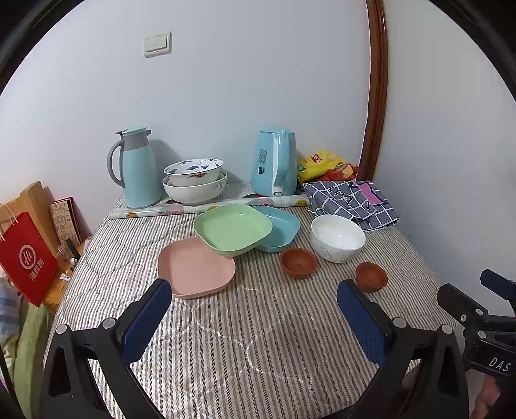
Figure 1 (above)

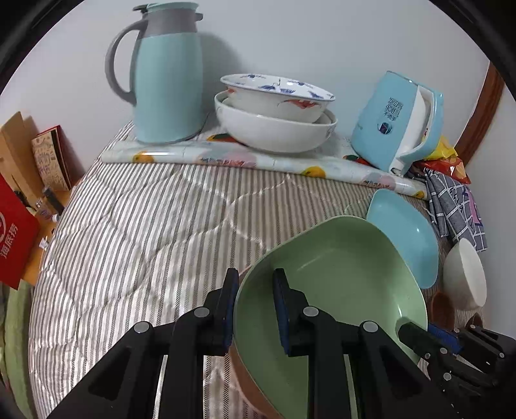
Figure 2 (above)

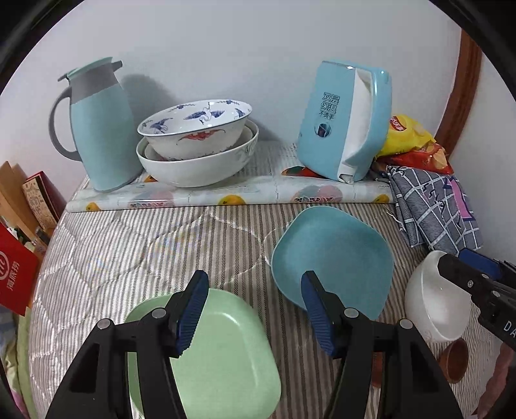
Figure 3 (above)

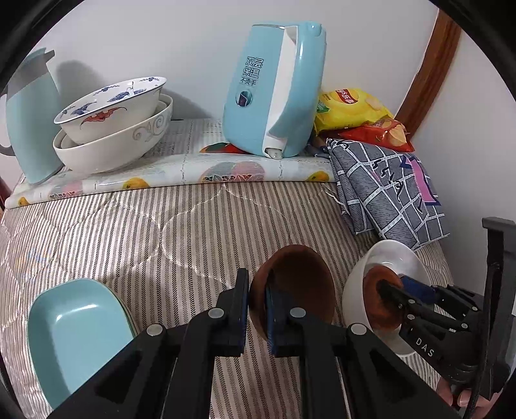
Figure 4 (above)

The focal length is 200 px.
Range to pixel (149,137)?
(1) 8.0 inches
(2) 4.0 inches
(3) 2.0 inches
1
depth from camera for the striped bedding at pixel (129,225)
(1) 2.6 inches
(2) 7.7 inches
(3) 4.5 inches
2
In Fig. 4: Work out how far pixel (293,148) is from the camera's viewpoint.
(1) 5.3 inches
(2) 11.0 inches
2
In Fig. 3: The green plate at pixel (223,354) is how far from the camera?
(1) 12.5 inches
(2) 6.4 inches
2
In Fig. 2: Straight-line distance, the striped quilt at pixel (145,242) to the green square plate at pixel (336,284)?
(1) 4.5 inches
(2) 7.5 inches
2
